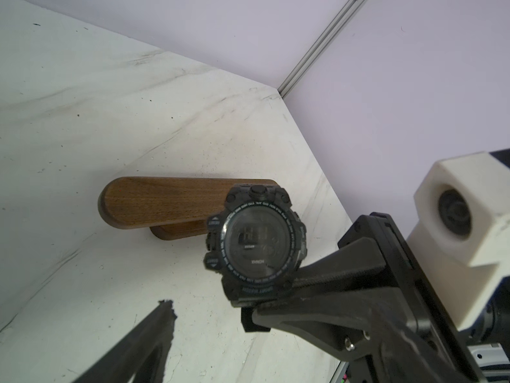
The axial distance from the jaws to the black round-faced watch at <256, 241> is 3.1 cm.
Taken left-right from the claw, the black round-faced watch at <256, 241> is located 0.9 cm left.
In the tool frame, the black round-faced watch at <256, 241>'s up/down displacement from the approach line is 1.2 cm up.
